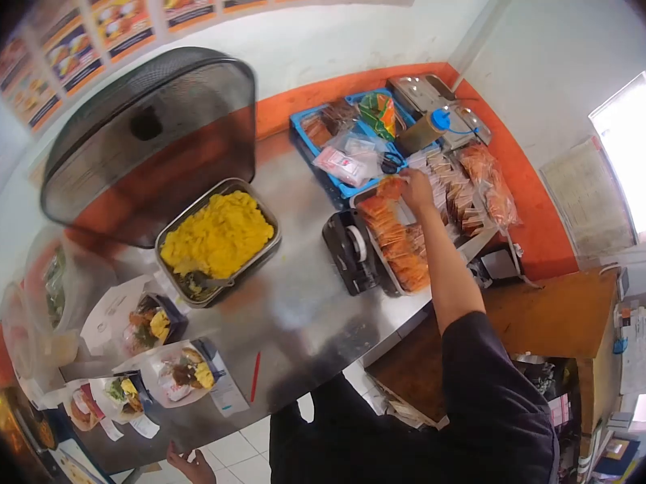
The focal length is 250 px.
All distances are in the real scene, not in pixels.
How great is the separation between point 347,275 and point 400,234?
6.89 inches

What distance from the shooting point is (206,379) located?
0.473 m

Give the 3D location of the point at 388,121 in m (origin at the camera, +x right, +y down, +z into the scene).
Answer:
(0.195, -0.362, 0.660)

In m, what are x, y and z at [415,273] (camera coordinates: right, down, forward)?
(0.235, 0.081, 0.595)

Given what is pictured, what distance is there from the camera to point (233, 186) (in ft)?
1.916

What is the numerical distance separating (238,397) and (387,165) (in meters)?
0.732

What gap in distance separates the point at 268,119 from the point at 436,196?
0.538 meters

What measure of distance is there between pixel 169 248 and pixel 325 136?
1.757ft

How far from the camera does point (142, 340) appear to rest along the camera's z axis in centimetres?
46.4

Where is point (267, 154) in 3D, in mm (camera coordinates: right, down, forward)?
(-194, -300, 802)

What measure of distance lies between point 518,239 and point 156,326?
138.1 cm

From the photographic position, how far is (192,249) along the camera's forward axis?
526 millimetres

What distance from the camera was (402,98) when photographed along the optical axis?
0.758 meters

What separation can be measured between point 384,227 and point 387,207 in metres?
0.053

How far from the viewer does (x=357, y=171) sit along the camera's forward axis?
2.057ft

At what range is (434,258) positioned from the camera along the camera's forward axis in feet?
1.391

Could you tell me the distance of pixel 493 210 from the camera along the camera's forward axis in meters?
0.725

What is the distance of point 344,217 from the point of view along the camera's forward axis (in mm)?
566
